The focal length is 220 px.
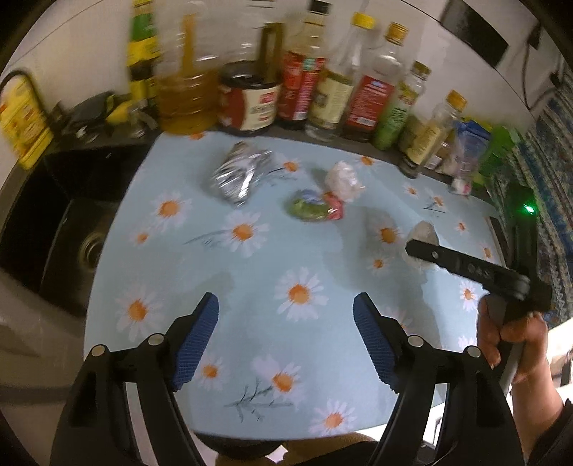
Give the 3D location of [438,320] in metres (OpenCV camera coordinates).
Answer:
(0.219, 0.117, 0.251)

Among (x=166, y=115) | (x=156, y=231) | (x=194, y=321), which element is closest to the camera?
(x=194, y=321)

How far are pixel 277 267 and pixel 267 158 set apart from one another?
13.1 cm

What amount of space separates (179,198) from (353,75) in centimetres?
31.0

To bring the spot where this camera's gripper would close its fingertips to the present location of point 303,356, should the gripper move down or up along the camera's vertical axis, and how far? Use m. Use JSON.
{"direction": "down", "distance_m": 0.087}

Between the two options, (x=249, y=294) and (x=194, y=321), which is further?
(x=249, y=294)

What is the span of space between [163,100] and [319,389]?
1.493 feet

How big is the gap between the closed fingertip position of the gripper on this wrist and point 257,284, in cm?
11.1

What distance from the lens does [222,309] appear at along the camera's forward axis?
216mm

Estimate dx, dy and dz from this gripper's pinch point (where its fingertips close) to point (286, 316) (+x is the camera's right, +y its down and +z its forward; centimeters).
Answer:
(-0.1, 4.7, 9.5)

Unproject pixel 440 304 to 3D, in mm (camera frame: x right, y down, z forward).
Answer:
(229, 97, 263)

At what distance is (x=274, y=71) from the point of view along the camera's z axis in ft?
0.82

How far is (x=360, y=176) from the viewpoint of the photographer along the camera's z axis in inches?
13.64

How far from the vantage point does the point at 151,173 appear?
0.28 meters

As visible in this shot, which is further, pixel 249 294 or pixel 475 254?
pixel 475 254

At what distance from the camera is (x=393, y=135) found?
0.36 meters

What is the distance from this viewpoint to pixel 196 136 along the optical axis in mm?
328

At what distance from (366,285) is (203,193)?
0.796 feet

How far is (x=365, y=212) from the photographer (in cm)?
31.1

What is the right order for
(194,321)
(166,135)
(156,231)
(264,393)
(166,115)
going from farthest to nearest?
1. (166,135)
2. (166,115)
3. (156,231)
4. (264,393)
5. (194,321)

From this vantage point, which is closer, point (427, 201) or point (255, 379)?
point (255, 379)

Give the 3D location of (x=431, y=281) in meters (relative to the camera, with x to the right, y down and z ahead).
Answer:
(0.217, 0.062, 0.278)

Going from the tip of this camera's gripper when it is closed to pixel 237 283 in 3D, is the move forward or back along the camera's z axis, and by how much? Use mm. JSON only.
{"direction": "forward", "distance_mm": 102}

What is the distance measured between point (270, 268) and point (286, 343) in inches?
3.34

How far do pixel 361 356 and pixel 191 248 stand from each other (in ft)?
0.76

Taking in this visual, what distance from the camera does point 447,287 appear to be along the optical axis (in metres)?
0.28

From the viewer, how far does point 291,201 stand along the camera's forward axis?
0.29 m
